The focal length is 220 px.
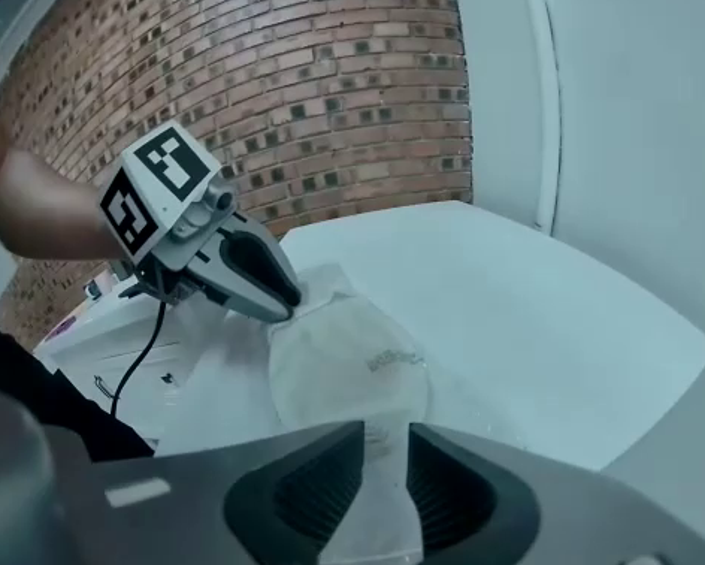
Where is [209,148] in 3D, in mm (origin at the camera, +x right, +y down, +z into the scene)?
(-512, -479, 710)

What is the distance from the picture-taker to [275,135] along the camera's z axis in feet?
2.317

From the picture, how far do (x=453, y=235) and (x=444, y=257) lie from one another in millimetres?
120

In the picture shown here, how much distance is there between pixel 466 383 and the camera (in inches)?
5.74

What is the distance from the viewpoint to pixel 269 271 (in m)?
0.240

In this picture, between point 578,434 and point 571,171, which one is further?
point 571,171

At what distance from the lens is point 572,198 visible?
333 mm

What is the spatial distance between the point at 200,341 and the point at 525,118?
963 millimetres

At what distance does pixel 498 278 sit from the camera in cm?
26.0

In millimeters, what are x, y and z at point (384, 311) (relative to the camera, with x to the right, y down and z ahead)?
(36, 33, 252)

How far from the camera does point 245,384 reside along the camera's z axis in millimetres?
194

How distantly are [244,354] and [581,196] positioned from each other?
0.633 metres

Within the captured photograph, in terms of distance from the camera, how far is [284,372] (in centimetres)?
17.1

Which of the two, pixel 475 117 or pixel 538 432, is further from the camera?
pixel 475 117

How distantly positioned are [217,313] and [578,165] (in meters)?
0.912

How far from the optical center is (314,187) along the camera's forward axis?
79.2 centimetres

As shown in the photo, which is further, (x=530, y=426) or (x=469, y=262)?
(x=469, y=262)
